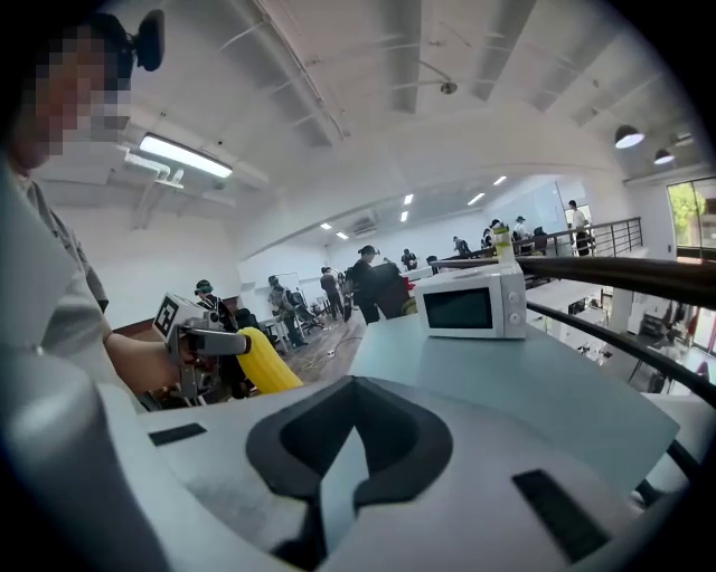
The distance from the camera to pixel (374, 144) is 7.0 feet.
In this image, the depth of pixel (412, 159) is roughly 6.8 feet.
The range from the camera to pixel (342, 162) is 7.4 feet.
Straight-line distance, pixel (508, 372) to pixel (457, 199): 21.5 feet.
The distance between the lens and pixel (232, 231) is 9.4 feet.
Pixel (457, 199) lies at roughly 16.6 feet from the camera.
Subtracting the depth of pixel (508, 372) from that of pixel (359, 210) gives 7.0 feet.
